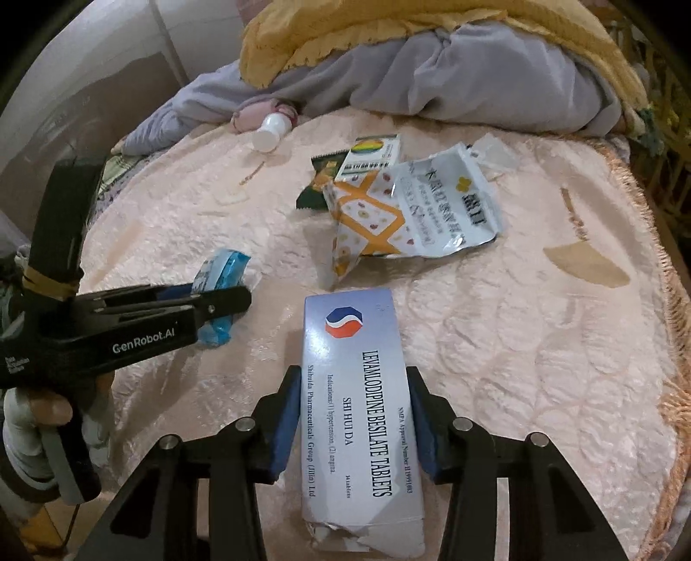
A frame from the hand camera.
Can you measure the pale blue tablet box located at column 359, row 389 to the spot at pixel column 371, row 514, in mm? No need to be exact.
50 mm.

